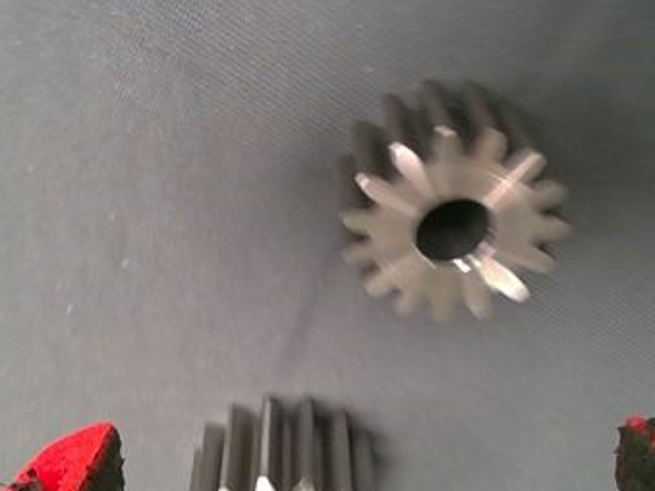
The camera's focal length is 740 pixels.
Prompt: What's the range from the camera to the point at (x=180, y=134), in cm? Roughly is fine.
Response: 15 cm

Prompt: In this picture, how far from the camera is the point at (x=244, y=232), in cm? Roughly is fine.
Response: 17 cm

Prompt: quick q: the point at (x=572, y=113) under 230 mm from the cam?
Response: yes

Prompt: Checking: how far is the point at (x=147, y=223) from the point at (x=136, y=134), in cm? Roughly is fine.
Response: 2 cm

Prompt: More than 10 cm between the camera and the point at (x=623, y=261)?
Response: yes

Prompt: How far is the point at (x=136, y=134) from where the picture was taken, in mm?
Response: 152 mm

